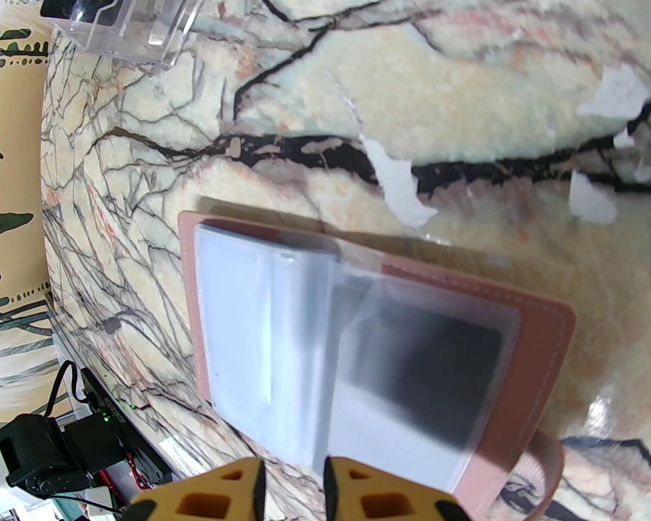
Estimate the real-world distance between the surface at x=241, y=160 and the surface at x=315, y=502. No need to be exact. Answer in a sentence.
The vector from the surface at x=241, y=160 to the surface at x=315, y=502 has a length of 17 cm.
Estimate the real-world distance between the surface at x=456, y=405 and the surface at x=201, y=186. No need to be exact. Answer in a sentence.
The vector from the surface at x=456, y=405 to the surface at x=201, y=186 has a length of 14 cm.
Estimate the real-world distance between the surface at x=552, y=434 and the surface at x=438, y=200. No need to be exact. Answer in a sentence.
The vector from the surface at x=552, y=434 to the surface at x=438, y=200 has a length of 8 cm.
How far away does the surface at x=241, y=160 sit from the point where this was shot? No need to be exact. Answer in a sentence.
The photo places the surface at x=241, y=160 at a depth of 14 cm.
How far is the surface at x=558, y=496 from me, looking through this camera? No need to be exact. Answer in a sentence.
The camera's distance to the surface at x=558, y=496 comes out to 9 cm.
If I'm looking through this camera, how far away is the surface at x=438, y=200? No need to be exact. Answer in a sentence.
The distance between the lens and the surface at x=438, y=200 is 10 cm.
Looking at this photo, what's the depth of the surface at x=552, y=434? No need to be exact. Answer in a sentence.
From the viewpoint of this photo, the surface at x=552, y=434 is 9 cm away.
